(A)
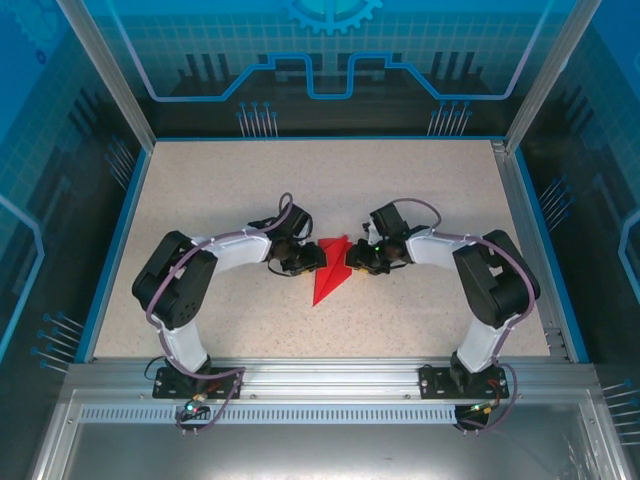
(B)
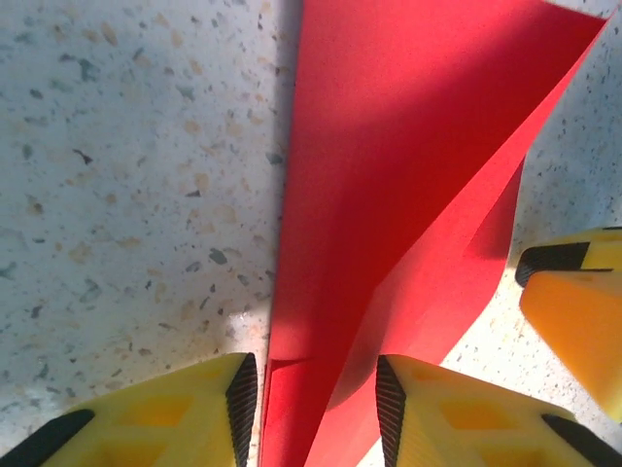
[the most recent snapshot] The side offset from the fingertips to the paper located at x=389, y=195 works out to 2 centimetres right.
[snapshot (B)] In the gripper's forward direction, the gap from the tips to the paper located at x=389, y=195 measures 3 centimetres.
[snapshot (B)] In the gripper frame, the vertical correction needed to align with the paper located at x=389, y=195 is 3 centimetres up.
